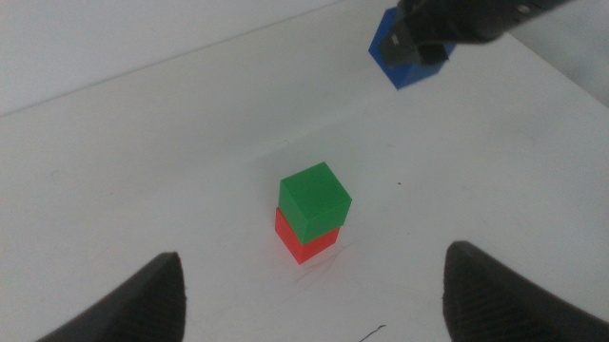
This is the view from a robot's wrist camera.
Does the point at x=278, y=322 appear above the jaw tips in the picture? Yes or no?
No.
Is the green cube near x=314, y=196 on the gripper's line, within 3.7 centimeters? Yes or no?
no
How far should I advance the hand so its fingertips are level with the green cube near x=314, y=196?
25.7 centimeters forward.
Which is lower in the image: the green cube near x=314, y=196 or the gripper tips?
The gripper tips.
